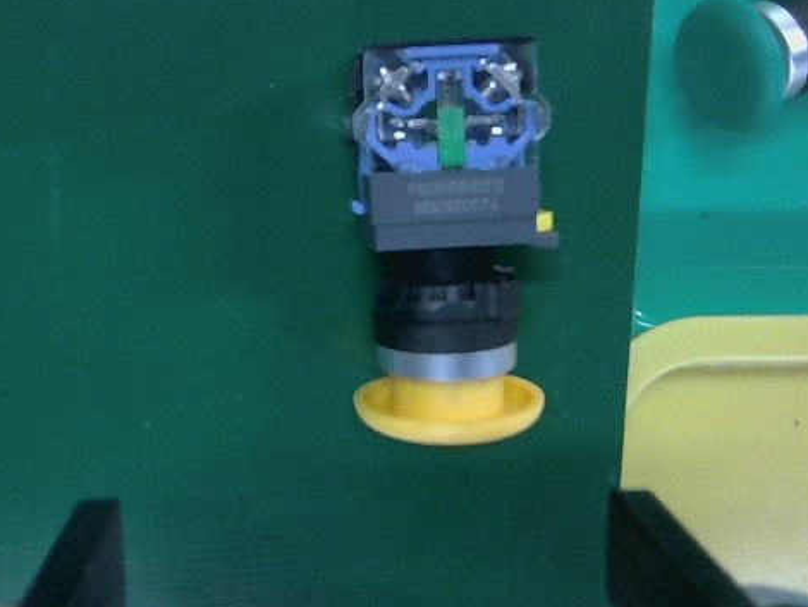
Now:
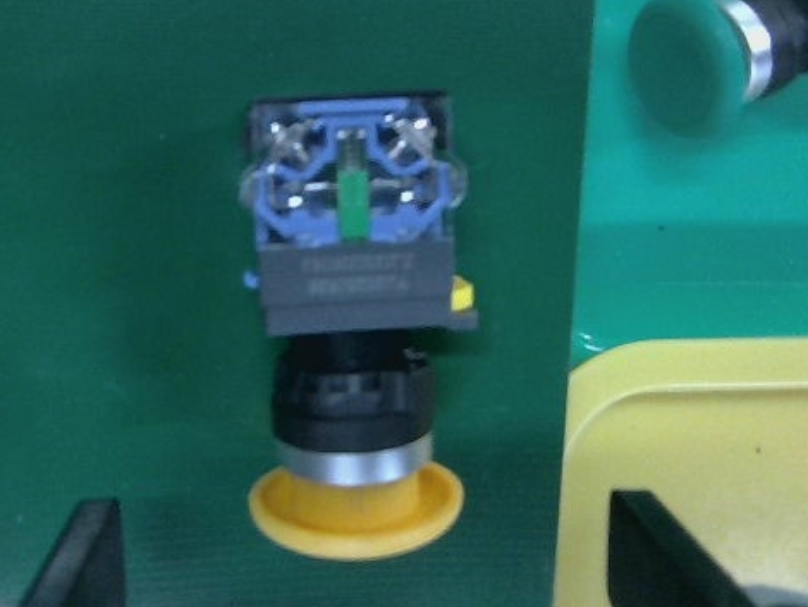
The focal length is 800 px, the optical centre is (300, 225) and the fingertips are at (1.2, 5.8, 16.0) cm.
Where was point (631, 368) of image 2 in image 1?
[681, 342]
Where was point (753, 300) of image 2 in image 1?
[792, 282]
